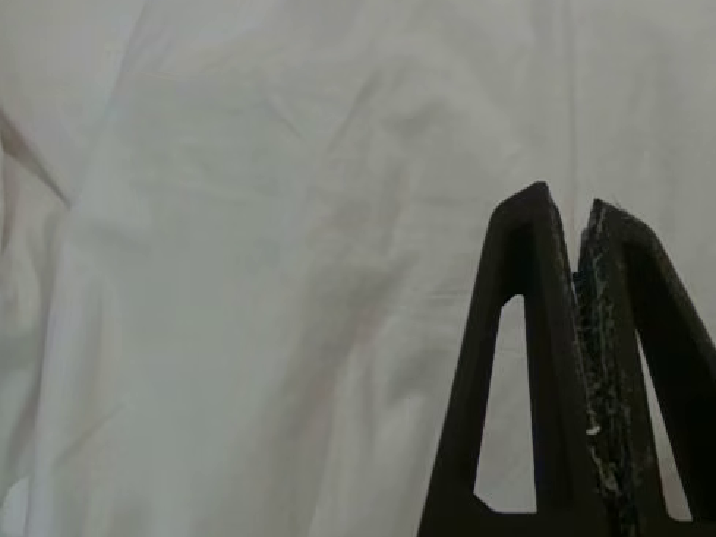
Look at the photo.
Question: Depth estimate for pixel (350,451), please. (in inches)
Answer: around 13.1 in

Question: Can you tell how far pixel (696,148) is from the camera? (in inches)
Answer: around 12.1 in

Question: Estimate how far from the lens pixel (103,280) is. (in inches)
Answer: around 12.9 in

